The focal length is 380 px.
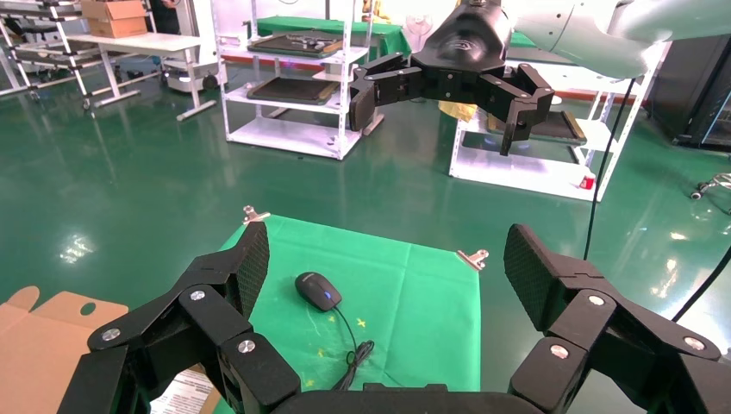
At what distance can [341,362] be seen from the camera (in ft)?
2.011
